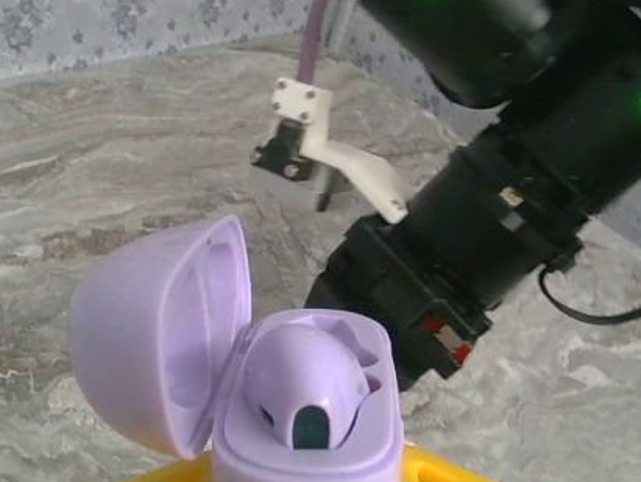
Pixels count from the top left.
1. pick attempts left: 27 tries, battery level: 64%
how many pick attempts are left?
there are 27 tries left.
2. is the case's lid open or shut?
open
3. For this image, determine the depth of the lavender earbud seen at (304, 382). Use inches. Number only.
2.4
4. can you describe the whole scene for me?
a lavender charging case with an earbud in it is at the front, with bits of yellow gripper showing at the bottom edge. behind it, a black robot arm with a white bracket reaches in over a marbled grey and beige surface. there's floral patterned wallpaper along the back.
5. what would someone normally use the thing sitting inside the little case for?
it's an earbud, so it's for listening to music or other audio.
